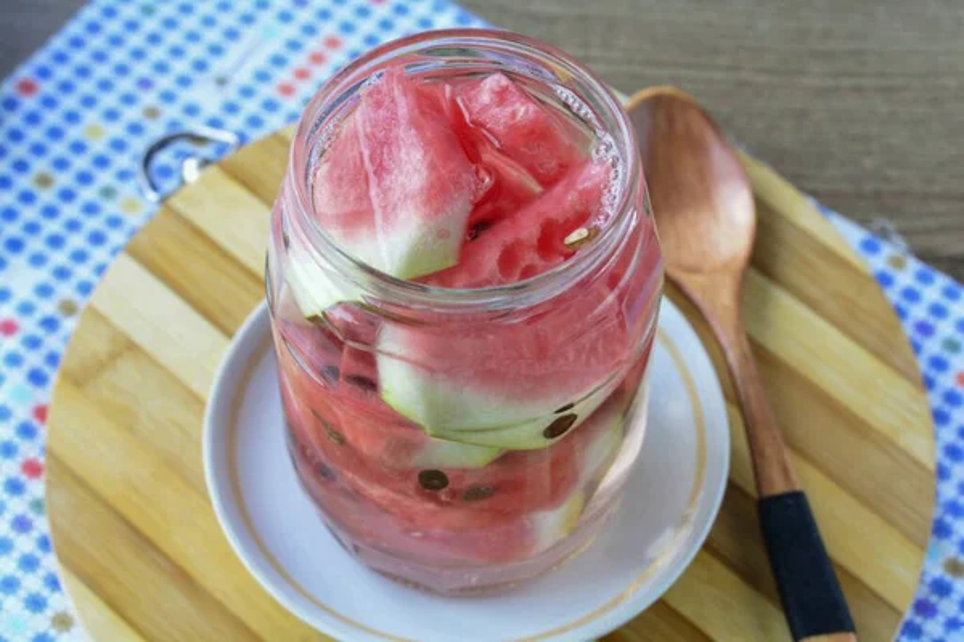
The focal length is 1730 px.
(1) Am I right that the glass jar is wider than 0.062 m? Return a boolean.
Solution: true
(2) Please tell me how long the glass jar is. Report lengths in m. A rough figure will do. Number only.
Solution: 0.13
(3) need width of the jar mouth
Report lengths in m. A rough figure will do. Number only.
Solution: 0.08
